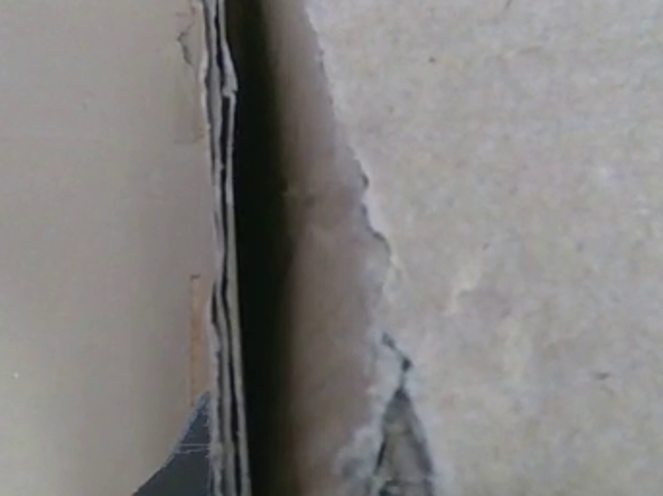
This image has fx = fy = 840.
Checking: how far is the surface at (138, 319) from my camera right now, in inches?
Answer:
14.3
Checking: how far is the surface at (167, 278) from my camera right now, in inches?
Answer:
14.5
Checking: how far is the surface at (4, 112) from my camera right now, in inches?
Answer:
14.2
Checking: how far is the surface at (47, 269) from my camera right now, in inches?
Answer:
14.0
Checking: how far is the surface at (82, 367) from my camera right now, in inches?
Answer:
13.9
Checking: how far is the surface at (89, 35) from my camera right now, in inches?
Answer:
14.8
